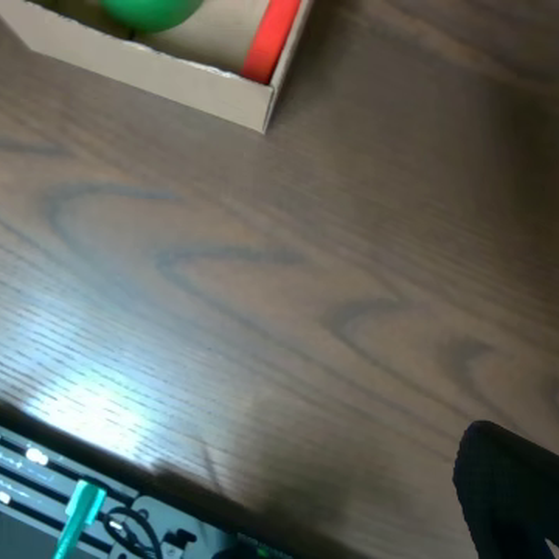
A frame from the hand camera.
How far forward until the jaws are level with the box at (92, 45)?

To be level with the box at (92, 45), the gripper must still advance 0.277 m.

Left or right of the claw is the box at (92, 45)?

The box at (92, 45) is positioned to the gripper's left.

